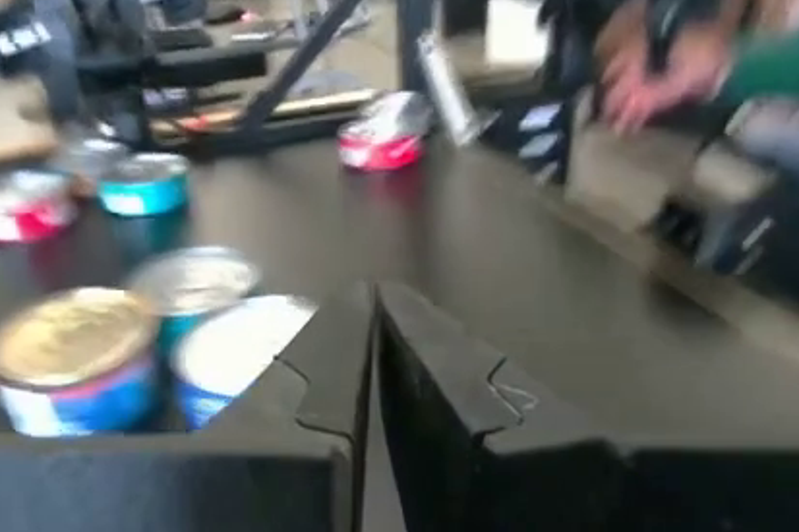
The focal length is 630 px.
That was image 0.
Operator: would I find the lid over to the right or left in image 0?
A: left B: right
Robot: A
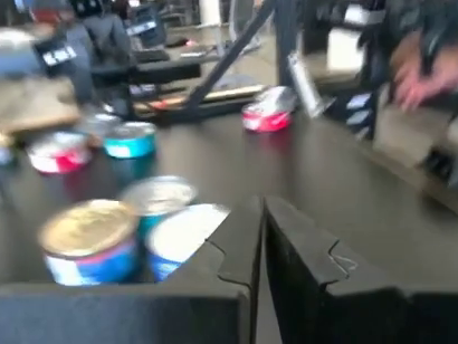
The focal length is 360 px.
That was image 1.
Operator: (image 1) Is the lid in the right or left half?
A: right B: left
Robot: B
